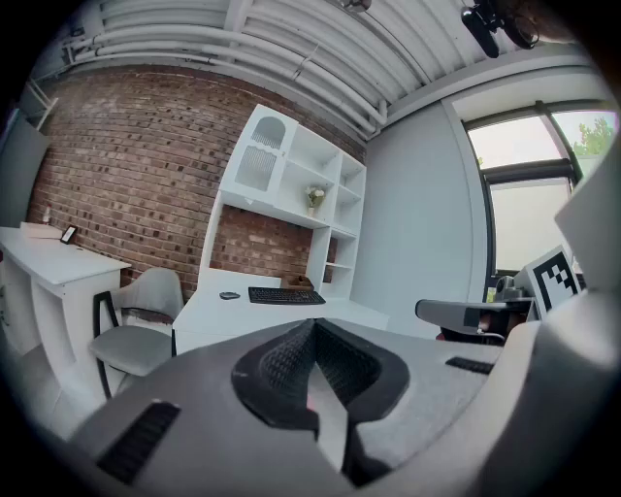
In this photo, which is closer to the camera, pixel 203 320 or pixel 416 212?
pixel 203 320

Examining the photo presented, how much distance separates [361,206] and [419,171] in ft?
2.237

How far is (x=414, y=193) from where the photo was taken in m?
1.100

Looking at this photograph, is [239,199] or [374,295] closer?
[239,199]

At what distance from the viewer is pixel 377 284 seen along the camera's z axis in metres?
1.239

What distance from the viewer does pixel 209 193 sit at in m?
0.864

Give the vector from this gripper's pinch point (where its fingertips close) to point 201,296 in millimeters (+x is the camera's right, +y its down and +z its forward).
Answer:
(-493, 167, 431)

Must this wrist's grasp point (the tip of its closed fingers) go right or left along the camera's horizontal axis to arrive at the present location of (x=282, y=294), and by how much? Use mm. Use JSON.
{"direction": "left", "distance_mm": 167}

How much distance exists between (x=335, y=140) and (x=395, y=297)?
1716mm

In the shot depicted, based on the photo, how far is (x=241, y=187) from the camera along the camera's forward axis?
685 millimetres

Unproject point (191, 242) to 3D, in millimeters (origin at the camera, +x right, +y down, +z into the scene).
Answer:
(-796, -31, 819)

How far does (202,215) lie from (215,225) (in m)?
0.204

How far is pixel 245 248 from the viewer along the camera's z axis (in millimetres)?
1001

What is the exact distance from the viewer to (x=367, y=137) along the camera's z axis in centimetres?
143.5

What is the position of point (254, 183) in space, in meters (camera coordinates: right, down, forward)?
(-0.304, -0.338, 0.724)

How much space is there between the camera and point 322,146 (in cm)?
101.0

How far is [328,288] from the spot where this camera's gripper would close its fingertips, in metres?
1.144

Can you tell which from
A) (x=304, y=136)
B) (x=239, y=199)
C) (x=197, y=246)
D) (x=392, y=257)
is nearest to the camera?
(x=239, y=199)

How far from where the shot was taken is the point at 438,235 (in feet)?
2.955

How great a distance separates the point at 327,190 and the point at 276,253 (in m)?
0.628

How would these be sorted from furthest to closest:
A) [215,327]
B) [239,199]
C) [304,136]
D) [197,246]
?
1. [304,136]
2. [197,246]
3. [239,199]
4. [215,327]

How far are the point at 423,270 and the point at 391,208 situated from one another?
644 mm

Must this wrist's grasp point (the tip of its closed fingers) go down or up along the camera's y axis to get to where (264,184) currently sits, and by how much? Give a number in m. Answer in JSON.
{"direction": "up", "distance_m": 0.394}

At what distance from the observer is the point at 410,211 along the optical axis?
3.649ft

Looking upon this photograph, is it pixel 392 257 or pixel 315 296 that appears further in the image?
pixel 392 257

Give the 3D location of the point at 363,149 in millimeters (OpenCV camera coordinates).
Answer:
(688, -1282, 1674)

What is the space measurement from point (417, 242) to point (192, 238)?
165.4 centimetres
